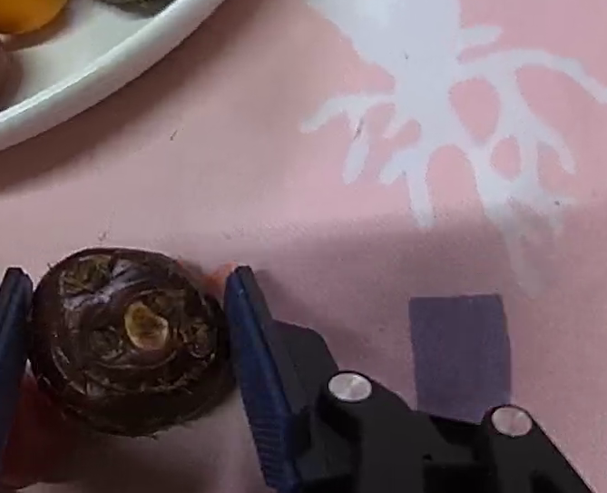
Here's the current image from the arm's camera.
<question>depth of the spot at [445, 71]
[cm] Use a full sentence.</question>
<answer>Relative to the camera, the spot at [445, 71] sits at a depth of 14.8 cm.</answer>
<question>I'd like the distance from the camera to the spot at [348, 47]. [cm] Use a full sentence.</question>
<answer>The depth of the spot at [348, 47] is 15.4 cm.</answer>
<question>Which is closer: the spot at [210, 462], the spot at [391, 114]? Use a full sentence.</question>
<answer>In the depth comparison of the spot at [210, 462] and the spot at [391, 114], the closer one is the spot at [210, 462].</answer>
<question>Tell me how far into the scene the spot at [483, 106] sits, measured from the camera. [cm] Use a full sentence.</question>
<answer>From the viewpoint of this photo, the spot at [483, 106] is 14.4 cm away.</answer>
